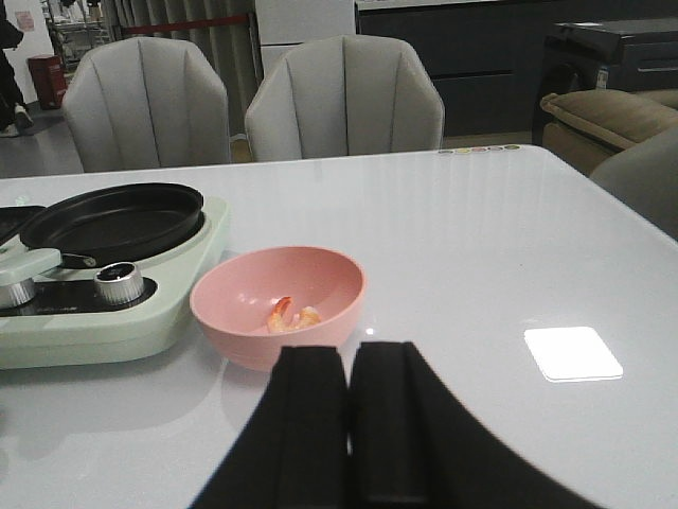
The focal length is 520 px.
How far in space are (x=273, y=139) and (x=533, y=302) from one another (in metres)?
0.929

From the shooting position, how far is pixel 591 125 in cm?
138.9

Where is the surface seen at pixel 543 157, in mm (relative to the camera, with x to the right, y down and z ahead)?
(324, -132, 819)

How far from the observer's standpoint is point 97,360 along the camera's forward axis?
0.380m

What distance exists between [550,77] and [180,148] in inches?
55.46

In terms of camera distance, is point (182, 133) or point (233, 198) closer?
point (233, 198)

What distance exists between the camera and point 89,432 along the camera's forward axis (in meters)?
0.355

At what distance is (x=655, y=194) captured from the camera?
648mm

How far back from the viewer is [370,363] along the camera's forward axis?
10.6 centimetres

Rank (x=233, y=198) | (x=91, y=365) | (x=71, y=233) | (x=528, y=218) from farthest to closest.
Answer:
(x=233, y=198) > (x=528, y=218) > (x=71, y=233) > (x=91, y=365)

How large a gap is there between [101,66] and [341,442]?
71.13 inches

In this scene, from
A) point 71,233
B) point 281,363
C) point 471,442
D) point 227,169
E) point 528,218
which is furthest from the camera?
point 227,169

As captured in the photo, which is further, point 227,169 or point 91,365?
point 227,169

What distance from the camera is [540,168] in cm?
77.4

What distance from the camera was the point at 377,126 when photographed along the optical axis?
51.32 inches

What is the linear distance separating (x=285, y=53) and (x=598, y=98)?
859 mm

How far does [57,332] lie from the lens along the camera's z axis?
14.36 inches

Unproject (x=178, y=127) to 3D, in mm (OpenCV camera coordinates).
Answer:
(-519, -376, 1722)

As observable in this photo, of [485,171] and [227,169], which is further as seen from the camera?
[227,169]

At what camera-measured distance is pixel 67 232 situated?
1.702 feet

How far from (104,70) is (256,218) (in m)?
1.248

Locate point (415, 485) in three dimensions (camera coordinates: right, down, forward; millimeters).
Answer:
(12, 35, 77)

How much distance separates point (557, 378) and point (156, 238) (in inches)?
13.24
